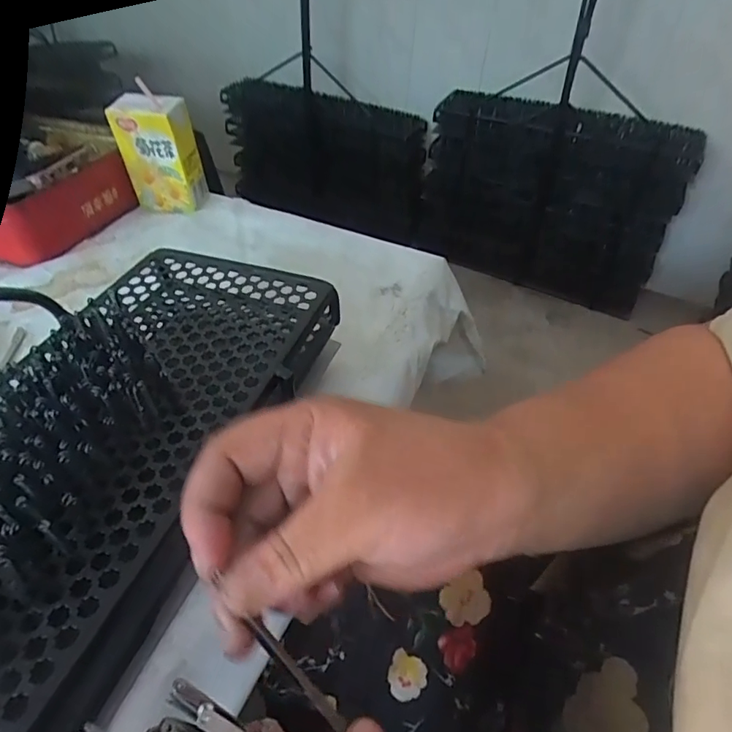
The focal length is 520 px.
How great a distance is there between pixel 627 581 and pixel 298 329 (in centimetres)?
22.3

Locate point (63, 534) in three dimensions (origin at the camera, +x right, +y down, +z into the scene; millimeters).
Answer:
(-130, 72, 222)

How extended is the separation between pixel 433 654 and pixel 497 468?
0.16 m

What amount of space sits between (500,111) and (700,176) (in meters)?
0.48

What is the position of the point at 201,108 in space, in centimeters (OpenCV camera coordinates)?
(-50.2, -78.8, 158.4)

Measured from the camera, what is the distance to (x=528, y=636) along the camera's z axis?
25.5cm

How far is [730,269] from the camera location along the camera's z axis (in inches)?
50.32

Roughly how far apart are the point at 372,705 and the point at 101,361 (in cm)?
24.3

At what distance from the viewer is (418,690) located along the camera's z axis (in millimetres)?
293

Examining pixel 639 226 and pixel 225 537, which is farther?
pixel 639 226

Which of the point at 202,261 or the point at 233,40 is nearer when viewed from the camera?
the point at 202,261

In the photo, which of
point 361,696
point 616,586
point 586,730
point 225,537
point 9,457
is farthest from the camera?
point 361,696

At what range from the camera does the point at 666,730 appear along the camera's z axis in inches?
7.36

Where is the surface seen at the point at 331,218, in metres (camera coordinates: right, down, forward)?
(-0.102, -0.436, 1.524)

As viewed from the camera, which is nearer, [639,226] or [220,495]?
[220,495]

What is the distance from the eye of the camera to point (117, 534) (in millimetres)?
228

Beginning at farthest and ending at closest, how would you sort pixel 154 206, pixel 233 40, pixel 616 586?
pixel 233 40 → pixel 154 206 → pixel 616 586

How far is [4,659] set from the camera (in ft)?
0.63

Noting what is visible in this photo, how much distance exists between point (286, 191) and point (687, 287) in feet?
3.66

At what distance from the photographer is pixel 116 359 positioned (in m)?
0.27

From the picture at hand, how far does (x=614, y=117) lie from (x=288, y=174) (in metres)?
0.84

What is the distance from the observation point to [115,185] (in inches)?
21.14

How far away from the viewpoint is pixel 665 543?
0.854 feet
